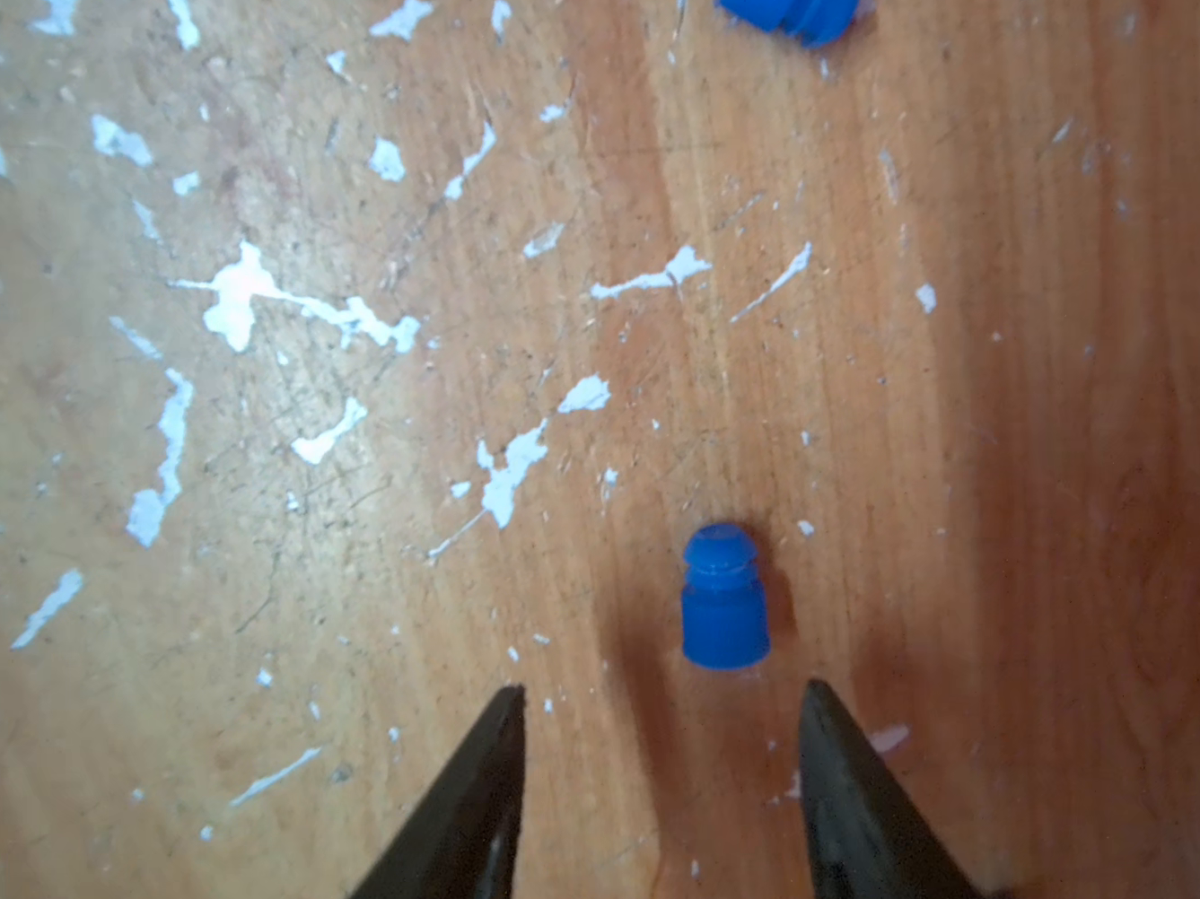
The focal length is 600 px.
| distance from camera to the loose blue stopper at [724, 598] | 0.11 metres |
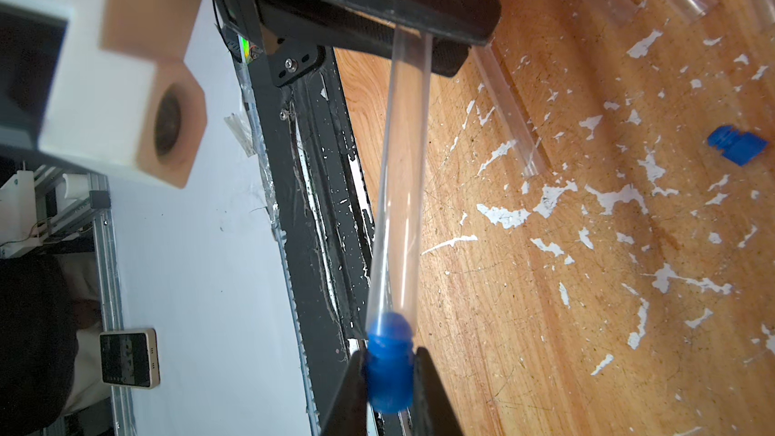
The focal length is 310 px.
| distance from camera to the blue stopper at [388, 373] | 0.08 metres |
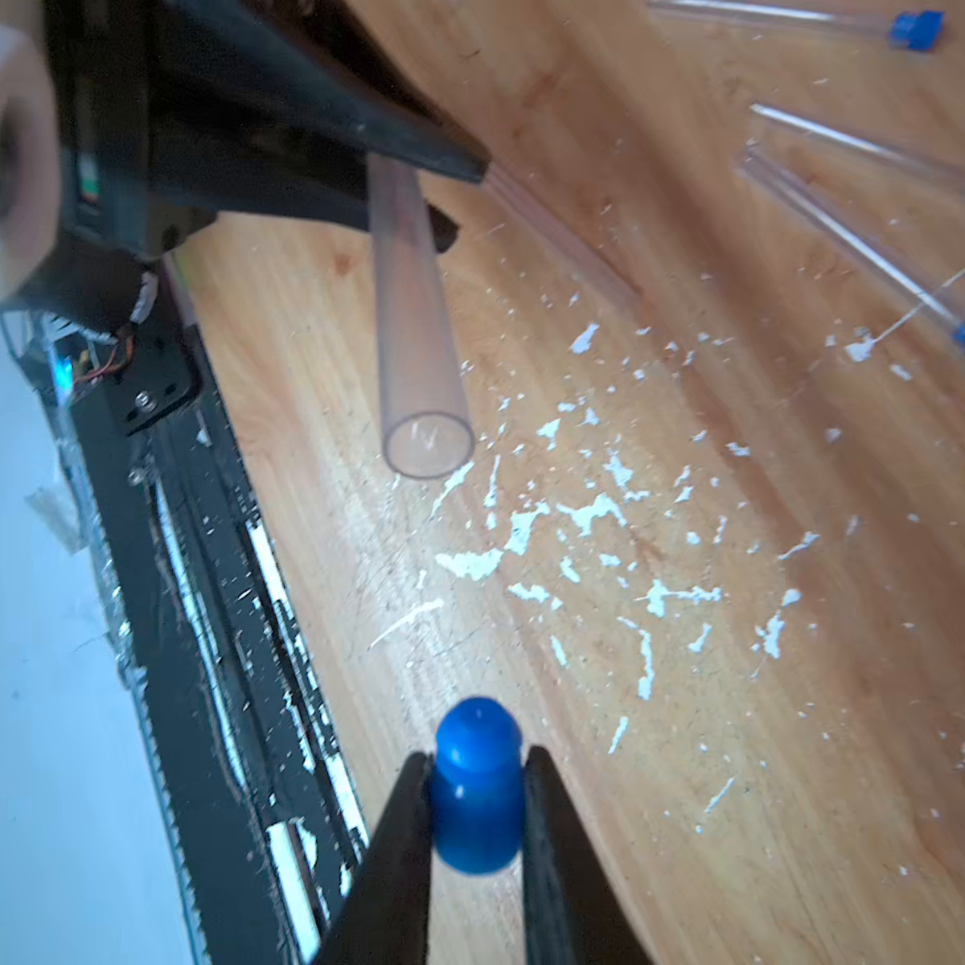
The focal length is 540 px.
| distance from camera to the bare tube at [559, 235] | 0.33 metres |
